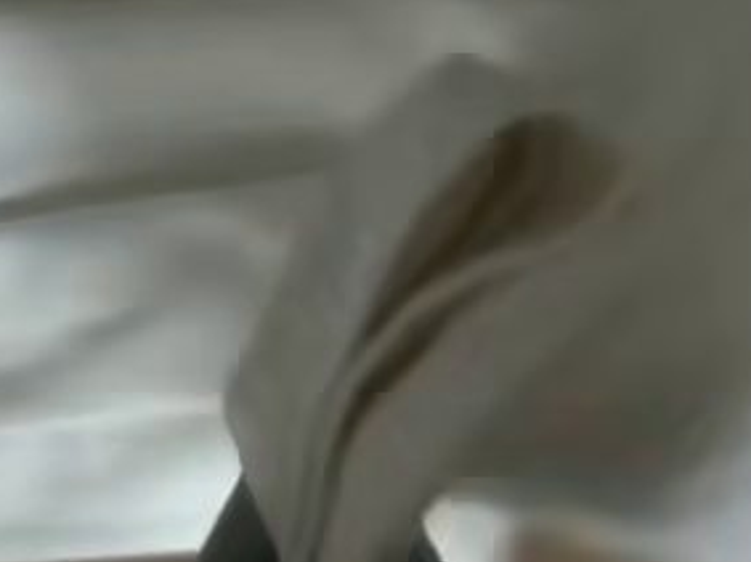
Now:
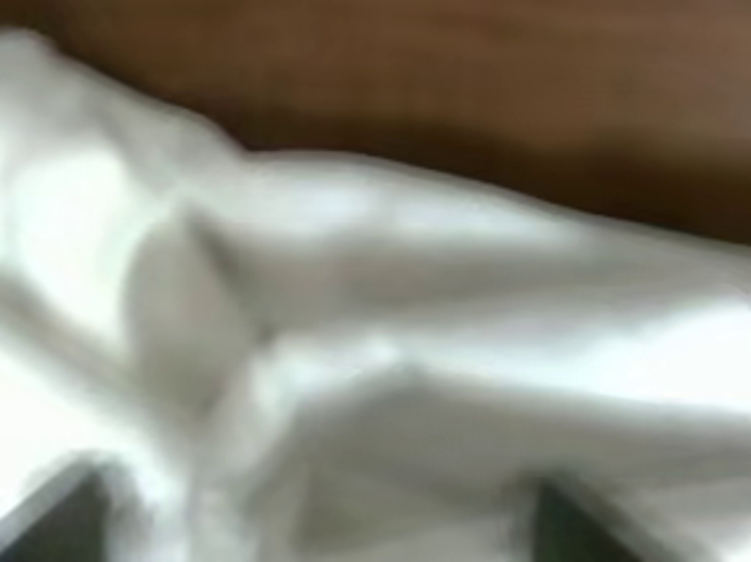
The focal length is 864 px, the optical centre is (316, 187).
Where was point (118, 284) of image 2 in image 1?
out of view
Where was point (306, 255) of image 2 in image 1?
out of view
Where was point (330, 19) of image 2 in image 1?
out of view
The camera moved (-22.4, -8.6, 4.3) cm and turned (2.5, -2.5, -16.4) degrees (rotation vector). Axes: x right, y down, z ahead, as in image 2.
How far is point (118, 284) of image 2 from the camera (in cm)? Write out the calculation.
Same point in image 1: out of view, so can't triangulate
Depth by eye ≈ 16.8 cm
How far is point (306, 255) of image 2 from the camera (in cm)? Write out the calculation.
Same point in image 1: out of view, so can't triangulate
Depth by eye ≈ 15.9 cm
